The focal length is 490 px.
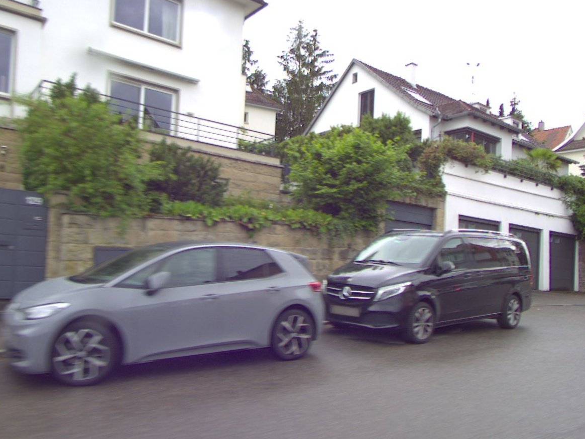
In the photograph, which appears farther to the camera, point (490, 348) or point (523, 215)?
point (523, 215)

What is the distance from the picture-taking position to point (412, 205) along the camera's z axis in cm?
1611

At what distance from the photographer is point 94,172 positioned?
379 inches

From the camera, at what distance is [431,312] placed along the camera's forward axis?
8.72 metres

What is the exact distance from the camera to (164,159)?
1086 centimetres

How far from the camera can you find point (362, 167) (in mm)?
13717

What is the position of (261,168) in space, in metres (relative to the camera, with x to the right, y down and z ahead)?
(-1.06, -1.61, 16.28)

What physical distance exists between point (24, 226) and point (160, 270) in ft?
15.7

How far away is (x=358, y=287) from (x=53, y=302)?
5.02 metres

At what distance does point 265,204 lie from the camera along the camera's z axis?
14669mm

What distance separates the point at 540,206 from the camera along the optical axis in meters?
21.6

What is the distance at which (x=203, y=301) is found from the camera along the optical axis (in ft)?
19.1

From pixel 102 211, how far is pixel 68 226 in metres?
0.71

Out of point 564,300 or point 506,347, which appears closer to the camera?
point 506,347

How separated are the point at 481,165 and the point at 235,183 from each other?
8.84 m

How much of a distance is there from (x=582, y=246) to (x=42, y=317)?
23518 mm

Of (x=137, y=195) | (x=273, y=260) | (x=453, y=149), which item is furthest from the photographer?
(x=453, y=149)

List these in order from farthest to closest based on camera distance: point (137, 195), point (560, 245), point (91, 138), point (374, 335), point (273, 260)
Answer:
1. point (560, 245)
2. point (137, 195)
3. point (91, 138)
4. point (374, 335)
5. point (273, 260)

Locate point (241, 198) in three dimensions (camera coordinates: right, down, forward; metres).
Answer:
(-1.48, -0.58, 13.98)

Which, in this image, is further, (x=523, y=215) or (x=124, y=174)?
(x=523, y=215)

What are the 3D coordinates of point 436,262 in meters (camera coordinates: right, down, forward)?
(2.43, 0.72, 8.75)

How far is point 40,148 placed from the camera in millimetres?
8773

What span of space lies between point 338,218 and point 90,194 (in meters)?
6.73
